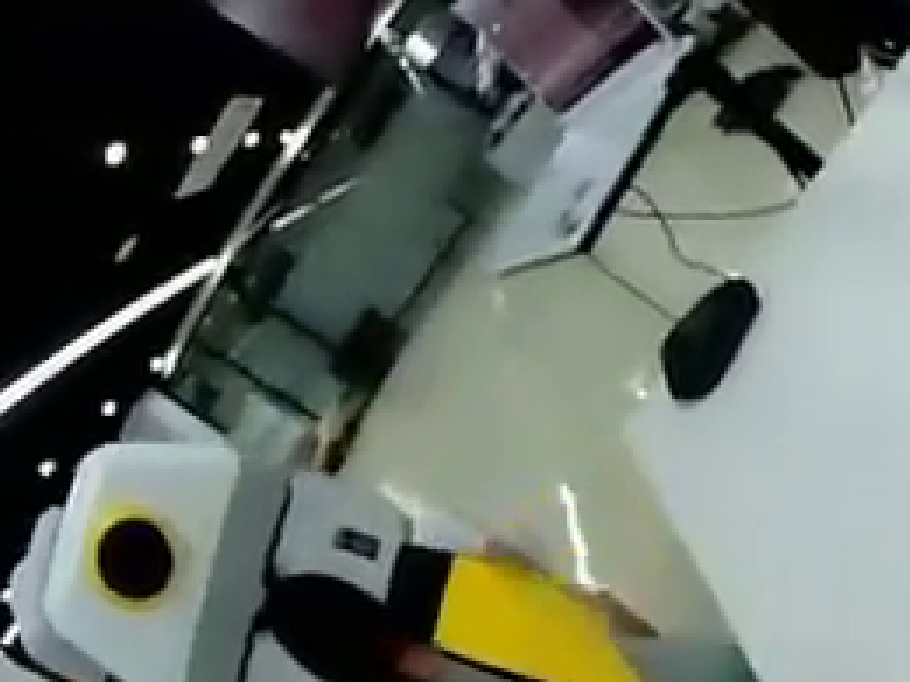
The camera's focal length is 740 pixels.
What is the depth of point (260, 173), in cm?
487.6
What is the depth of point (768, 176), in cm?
256.7
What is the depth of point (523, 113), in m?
4.104
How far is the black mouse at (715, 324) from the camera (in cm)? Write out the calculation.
Physical size ≈ 9.7 cm
Opposite edges: (671, 391), (745, 280)
Size in the image = sqrt((745 - 671)^2 + (391 - 280)^2) = 133 px
Depth = focal length * physical size / size in the image = 740 * 9.7 / 133 = 54.0 cm
